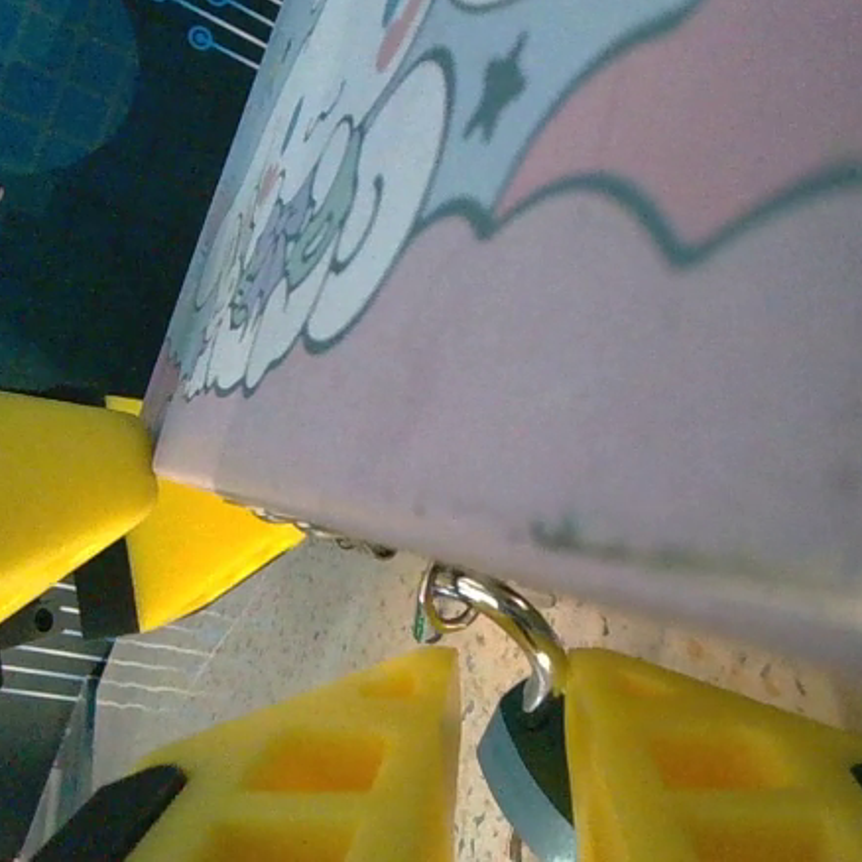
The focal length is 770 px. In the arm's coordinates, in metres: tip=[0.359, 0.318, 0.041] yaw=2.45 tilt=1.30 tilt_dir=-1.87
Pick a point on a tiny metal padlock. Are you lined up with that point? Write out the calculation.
Tiny metal padlock: pixel (522, 752)
Where the gripper would land, going straight down: (540, 689)
Gap right in the picture ≈ -0.009 m
Gap up in the picture ≈ -0.005 m
Picture right, in the arm's axes = (cos(yaw), sin(yaw)) = (cos(2.45), sin(2.45)) = (-0.770, 0.638)
Picture up, in the arm's axes = (-sin(yaw), cos(yaw)) = (-0.638, -0.770)
Move = gap right × picture right + gap up × picture up = -0.009 × (-0.770, 0.638) + (-0.005) × (-0.638, -0.770) = (0.010, -0.002) m
Goal = tip + move = (0.359, 0.318) + (0.010, -0.002) = (0.369, 0.316) m
Length of the move = √(0.010² + (-0.002)²) = 0.010 m
Lined up (within 0.02 m)? 0.010 < 0.02, so yes
